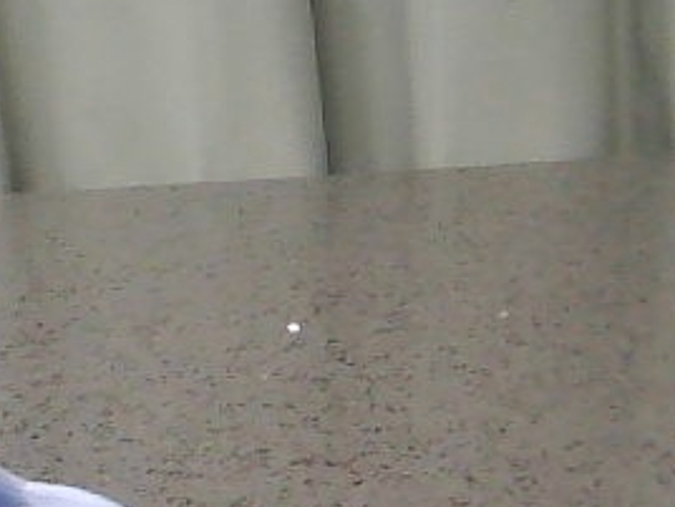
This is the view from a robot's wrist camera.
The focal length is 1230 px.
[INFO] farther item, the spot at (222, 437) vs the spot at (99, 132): spot at (99, 132)
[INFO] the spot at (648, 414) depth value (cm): 36.4
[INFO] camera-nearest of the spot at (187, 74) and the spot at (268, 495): spot at (268, 495)
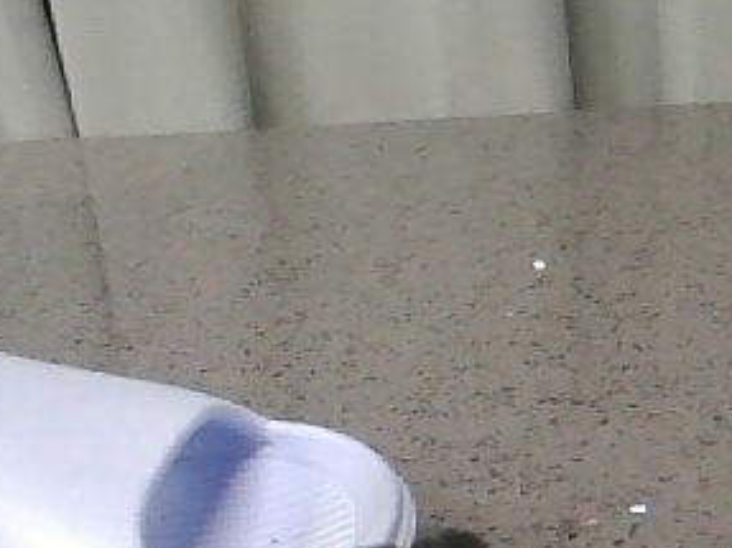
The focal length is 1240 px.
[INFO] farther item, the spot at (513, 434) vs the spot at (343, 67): spot at (343, 67)
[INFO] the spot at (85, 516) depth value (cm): 23.7
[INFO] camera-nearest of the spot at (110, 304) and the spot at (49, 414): spot at (49, 414)
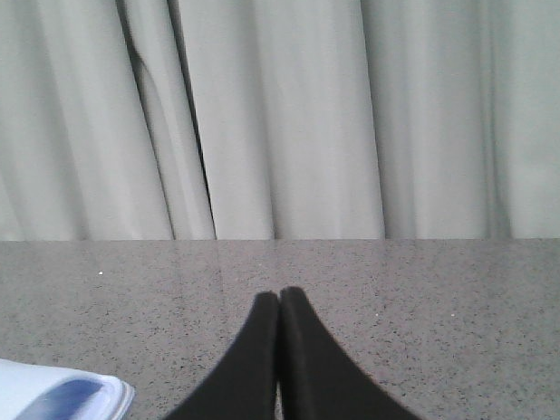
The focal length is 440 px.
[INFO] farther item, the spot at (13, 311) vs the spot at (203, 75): spot at (203, 75)
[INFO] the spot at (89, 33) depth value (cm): 65.0
